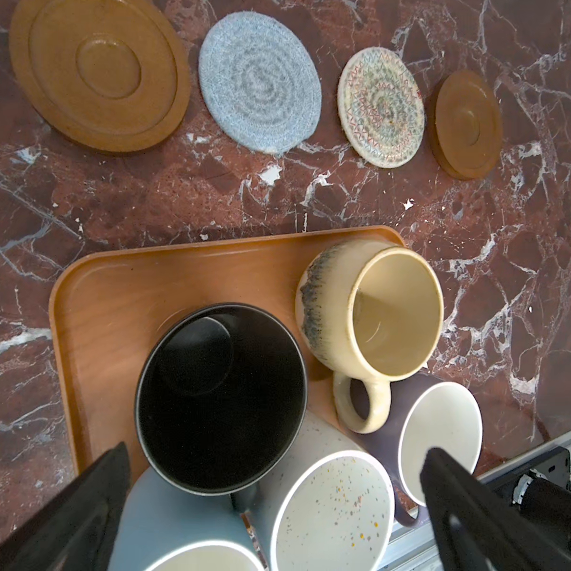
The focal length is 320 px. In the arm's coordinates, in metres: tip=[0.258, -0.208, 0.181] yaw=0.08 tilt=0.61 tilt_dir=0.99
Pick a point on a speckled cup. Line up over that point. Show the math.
Speckled cup: at (321, 506)
Spot straight below the gripper: (185, 356)
Offset right in the picture: about 0.102 m
Offset up in the picture: about -0.117 m
Picture right, in the arm's axes = (cos(yaw), sin(yaw)) = (cos(0.08), sin(0.08)) = (0.997, 0.080)
Picture up, in the arm's axes = (-sin(yaw), cos(yaw)) = (-0.080, 0.997)
Move = offset right * picture right + offset up * picture up = 0.102 * (0.997, 0.080) + (-0.117) * (-0.080, 0.997) = (0.111, -0.108) m
New position = tip + move = (0.258, -0.208) + (0.111, -0.108) = (0.369, -0.316) m
Distance to move = sqrt(0.111^2 + (-0.108)^2) = 0.155 m
Already lined up (within 0.02 m)? 0.155 >= 0.02, so no
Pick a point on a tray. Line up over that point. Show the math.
Tray: at (125, 294)
Spot straight below the gripper: (185, 356)
Offset right in the picture: about -0.042 m
Offset up in the picture: about 0.046 m
Picture right, in the arm's axes = (cos(yaw), sin(yaw)) = (cos(0.08), sin(0.08)) = (0.997, 0.080)
Picture up, in the arm's axes = (-sin(yaw), cos(yaw)) = (-0.080, 0.997)
Move = offset right * picture right + offset up * picture up = -0.042 * (0.997, 0.080) + 0.046 * (-0.080, 0.997) = (-0.046, 0.043) m
New position = tip + move = (0.258, -0.208) + (-0.046, 0.043) = (0.212, -0.165) m
Distance to move = sqrt((-0.046)^2 + 0.043^2) = 0.063 m
Already lined up (within 0.02 m)? 0.063 >= 0.02, so no
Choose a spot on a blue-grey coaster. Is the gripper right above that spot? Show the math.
Blue-grey coaster: at (258, 74)
Spot straight below the gripper: (185, 356)
Offset right in the picture: about 0.057 m
Offset up in the picture: about 0.214 m
Picture right, in the arm's axes = (cos(yaw), sin(yaw)) = (cos(0.08), sin(0.08)) = (0.997, 0.080)
Picture up, in the arm's axes = (-sin(yaw), cos(yaw)) = (-0.080, 0.997)
Move = offset right * picture right + offset up * picture up = 0.057 * (0.997, 0.080) + 0.214 * (-0.080, 0.997) = (0.040, 0.218) m
New position = tip + move = (0.258, -0.208) + (0.040, 0.218) = (0.298, 0.010) m
Distance to move = sqrt(0.040^2 + 0.218^2) = 0.222 m
Lined up (within 0.02 m)? 0.222 >= 0.02, so no
